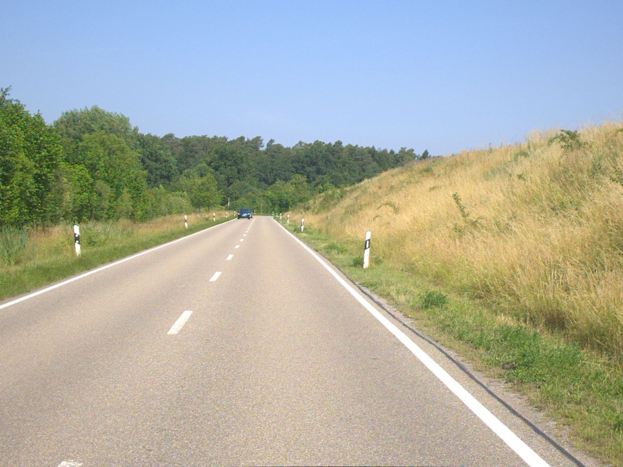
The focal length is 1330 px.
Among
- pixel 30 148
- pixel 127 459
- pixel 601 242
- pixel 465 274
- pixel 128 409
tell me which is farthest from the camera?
pixel 30 148

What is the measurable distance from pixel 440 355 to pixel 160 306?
710cm

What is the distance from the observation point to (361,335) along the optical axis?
1640 centimetres

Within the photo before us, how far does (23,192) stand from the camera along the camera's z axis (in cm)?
6268

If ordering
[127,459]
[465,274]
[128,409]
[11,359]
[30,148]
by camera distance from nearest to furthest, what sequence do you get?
[127,459], [128,409], [11,359], [465,274], [30,148]

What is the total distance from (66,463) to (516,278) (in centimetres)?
1556

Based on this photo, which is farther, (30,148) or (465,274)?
(30,148)

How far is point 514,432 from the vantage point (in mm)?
9297

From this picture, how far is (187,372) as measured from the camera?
12.5 m

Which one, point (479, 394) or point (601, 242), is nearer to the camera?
point (479, 394)

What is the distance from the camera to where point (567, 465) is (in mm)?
8133

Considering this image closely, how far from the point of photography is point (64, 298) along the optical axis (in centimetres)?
2195

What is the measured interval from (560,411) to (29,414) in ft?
13.2

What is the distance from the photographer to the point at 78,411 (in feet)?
33.0

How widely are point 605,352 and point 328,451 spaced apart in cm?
751

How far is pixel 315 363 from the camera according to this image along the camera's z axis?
43.7ft

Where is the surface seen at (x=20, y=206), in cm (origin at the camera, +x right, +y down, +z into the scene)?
(-1371, -129, 6314)

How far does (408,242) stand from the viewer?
4410 centimetres

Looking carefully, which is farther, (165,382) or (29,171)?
(29,171)

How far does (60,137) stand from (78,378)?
5975 centimetres

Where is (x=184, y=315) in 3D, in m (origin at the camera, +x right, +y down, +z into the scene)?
(-1.79, 1.15, 18.81)

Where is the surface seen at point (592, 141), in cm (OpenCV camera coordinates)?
(828, -269, 3917)

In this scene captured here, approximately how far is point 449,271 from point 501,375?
17379mm
